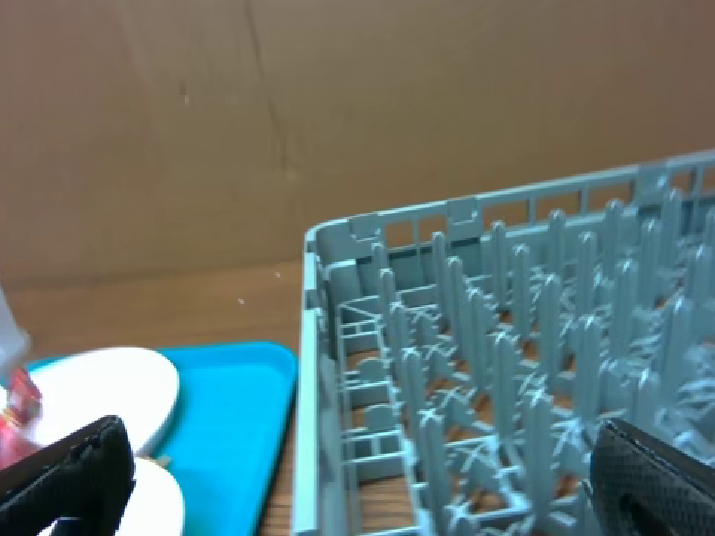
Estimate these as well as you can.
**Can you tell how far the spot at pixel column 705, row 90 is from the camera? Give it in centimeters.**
51.4 centimetres

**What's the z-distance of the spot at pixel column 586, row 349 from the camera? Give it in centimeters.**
27.9 centimetres

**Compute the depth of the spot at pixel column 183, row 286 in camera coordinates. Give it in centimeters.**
63.2 centimetres

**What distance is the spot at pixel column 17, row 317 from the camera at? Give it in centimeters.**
63.1 centimetres

